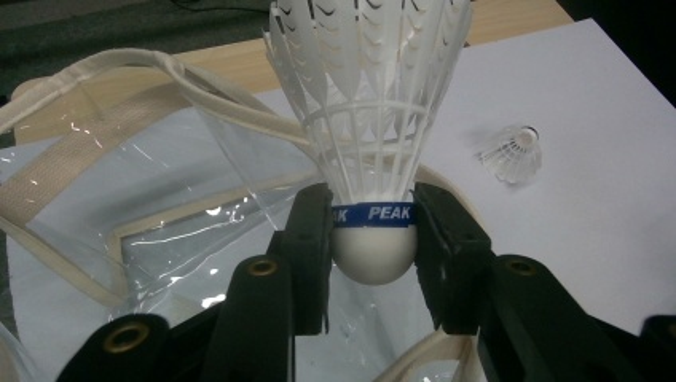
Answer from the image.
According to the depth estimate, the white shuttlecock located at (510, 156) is 41.1 cm from the camera.
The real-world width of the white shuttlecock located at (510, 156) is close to 7.0 cm.
